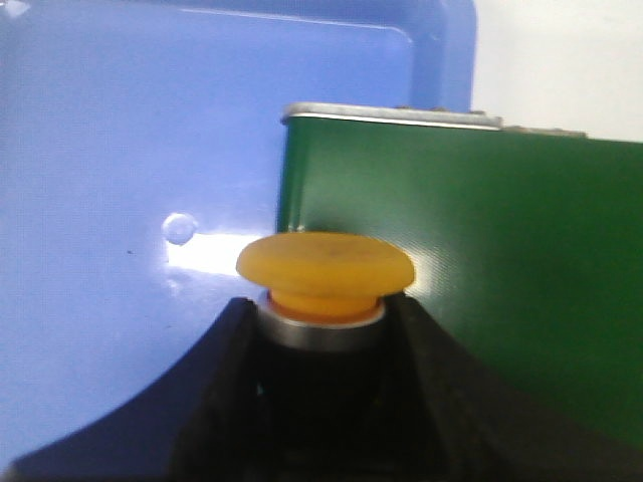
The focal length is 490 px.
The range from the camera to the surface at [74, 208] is 24.1 centimetres.
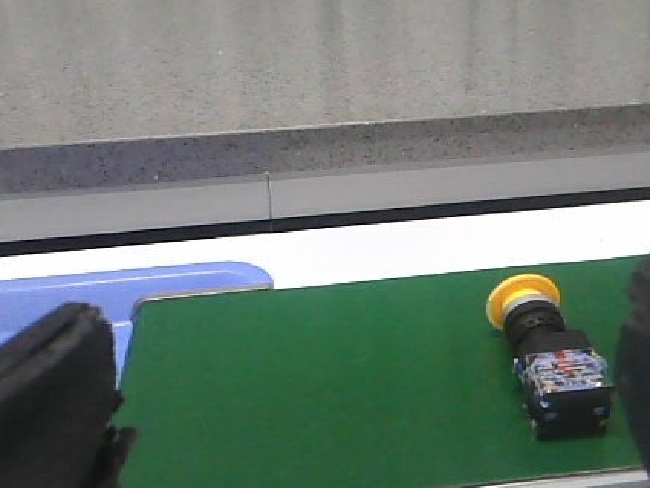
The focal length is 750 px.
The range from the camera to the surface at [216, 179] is 60.0 centimetres.
